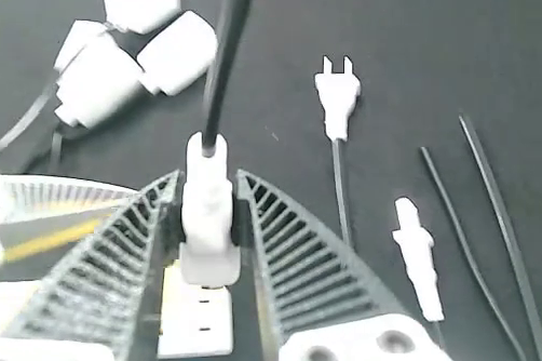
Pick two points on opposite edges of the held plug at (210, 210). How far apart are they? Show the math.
True size ≈ 1.2 cm
Edge pixels: (181, 210), (232, 210)
Size in pixels = 232 - 181 = 51 px
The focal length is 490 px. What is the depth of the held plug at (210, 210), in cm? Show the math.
Depth = focal length × true size / size in pixels = 490 × 1.2 / 51 = 11.5 cm
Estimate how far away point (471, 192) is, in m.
0.25
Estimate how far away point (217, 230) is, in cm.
12.1
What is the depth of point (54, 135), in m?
0.32
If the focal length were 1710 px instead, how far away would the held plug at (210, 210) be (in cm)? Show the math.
Depth = focal length × true size / size in pixels = 1710 × 1.2 / 51 = 40.2 cm
